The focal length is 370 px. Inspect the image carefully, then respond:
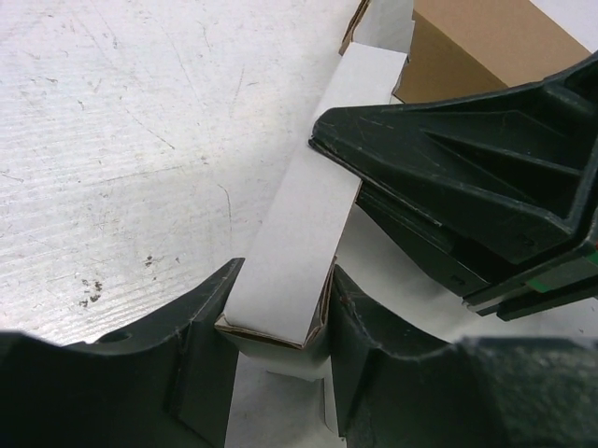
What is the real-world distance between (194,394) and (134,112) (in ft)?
0.504

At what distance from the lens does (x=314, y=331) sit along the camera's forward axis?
0.102 meters

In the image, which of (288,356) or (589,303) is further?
(589,303)

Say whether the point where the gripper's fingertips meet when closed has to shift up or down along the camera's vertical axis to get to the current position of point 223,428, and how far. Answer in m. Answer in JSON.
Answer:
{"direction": "down", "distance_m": 0.043}

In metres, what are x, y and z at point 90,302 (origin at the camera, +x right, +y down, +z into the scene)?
(-0.086, 0.031, 0.151)

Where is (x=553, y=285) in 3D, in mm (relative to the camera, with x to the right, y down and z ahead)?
(77, 17, 109)

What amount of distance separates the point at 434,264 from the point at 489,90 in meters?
0.132

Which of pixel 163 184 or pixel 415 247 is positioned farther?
pixel 163 184

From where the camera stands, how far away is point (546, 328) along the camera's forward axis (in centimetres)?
22.4

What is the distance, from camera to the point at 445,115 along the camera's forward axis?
0.122 meters

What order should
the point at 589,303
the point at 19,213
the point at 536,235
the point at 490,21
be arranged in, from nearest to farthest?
the point at 536,235
the point at 19,213
the point at 490,21
the point at 589,303

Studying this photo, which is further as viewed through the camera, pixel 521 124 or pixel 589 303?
pixel 589 303

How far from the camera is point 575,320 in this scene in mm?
233

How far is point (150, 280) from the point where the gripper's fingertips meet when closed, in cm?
6.1

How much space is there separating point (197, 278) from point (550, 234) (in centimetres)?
13.5

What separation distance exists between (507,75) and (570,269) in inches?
6.03

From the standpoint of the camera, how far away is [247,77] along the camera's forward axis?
213mm

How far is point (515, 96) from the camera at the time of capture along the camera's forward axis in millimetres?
117

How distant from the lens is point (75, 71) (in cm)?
18.1

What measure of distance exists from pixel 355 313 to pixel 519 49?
0.218 meters

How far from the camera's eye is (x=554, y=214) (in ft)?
0.320

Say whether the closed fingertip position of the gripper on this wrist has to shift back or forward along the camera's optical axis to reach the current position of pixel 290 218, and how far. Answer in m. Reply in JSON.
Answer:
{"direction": "back", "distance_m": 0.032}

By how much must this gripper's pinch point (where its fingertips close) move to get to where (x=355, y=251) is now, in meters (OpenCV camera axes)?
(0.036, -0.005, 0.049)

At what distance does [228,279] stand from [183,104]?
0.118 meters

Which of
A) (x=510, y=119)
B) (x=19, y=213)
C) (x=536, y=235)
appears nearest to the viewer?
(x=536, y=235)

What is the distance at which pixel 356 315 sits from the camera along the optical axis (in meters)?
0.090

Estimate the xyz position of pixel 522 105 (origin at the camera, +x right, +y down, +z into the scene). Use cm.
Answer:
(7.3, -4.0, 11.8)
